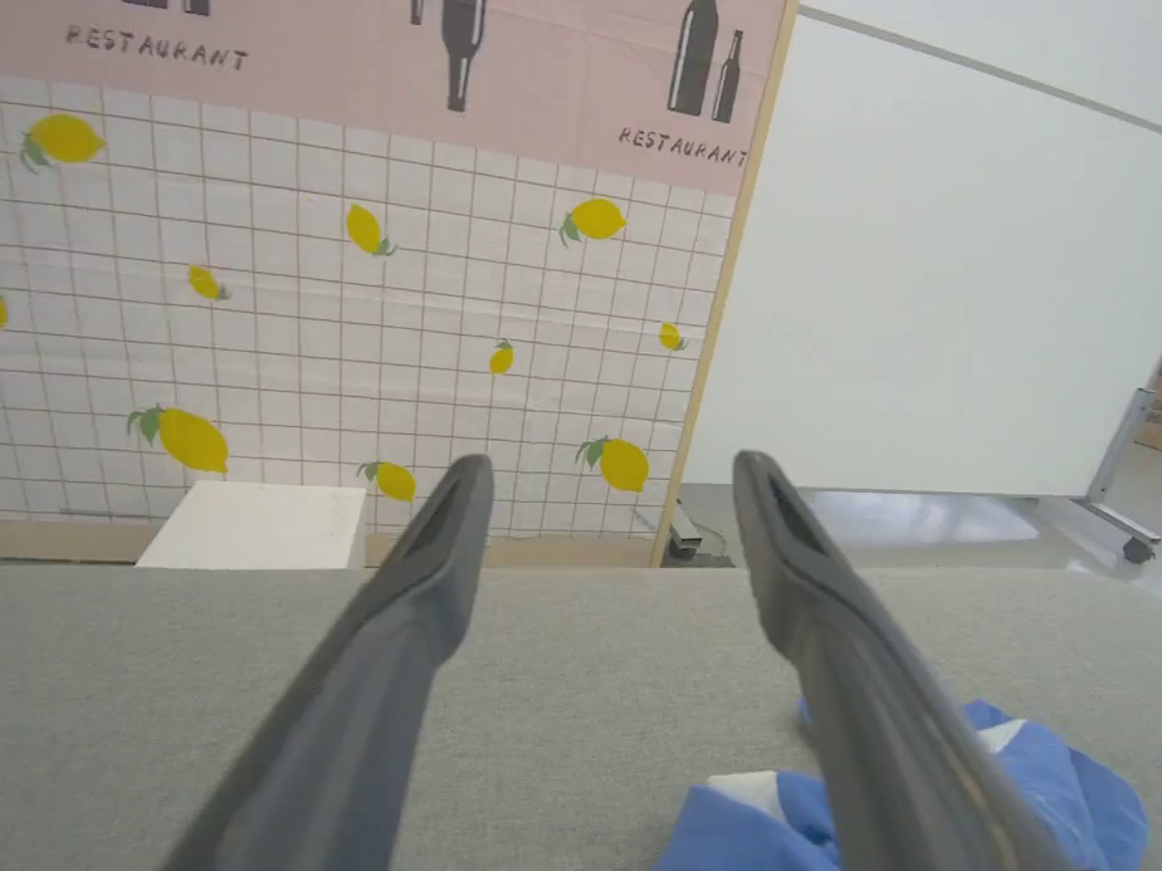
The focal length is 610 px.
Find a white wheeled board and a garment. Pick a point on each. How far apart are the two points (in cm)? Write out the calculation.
White wheeled board: pixel (979, 230), depth ≈ 111.3 cm
Garment: pixel (750, 852), depth ≈ 18.7 cm
Offset across the image ≈ 82.8 cm
Depth offset = 111.3 − 18.7 = 92.6 cm
Distance = √(offset across the image² + depth offset²) = √(82.8² + 92.6²) = 124.2 cm
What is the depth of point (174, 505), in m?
0.81
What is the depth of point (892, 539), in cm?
132.5
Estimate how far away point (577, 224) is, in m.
0.78
